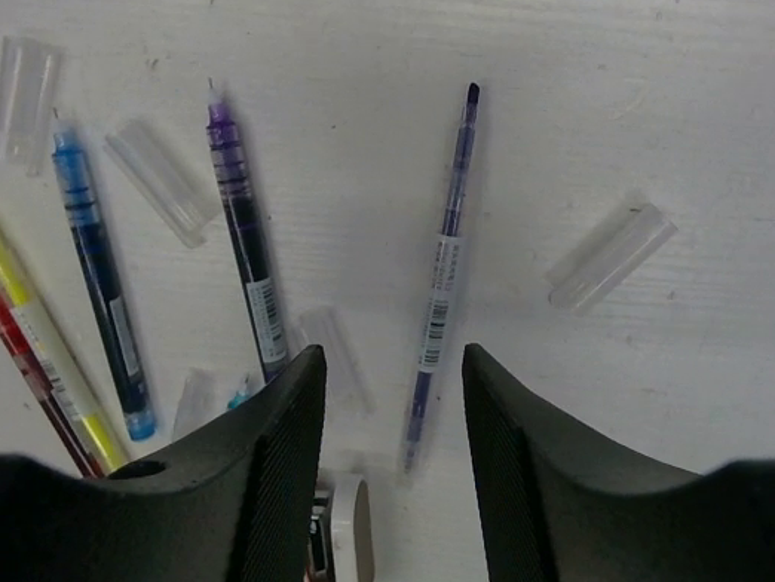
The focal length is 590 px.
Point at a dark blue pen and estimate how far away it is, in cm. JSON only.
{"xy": [70, 162], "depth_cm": 19.1}
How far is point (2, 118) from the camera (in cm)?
19.4
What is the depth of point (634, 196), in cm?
17.9
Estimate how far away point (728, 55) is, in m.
0.163
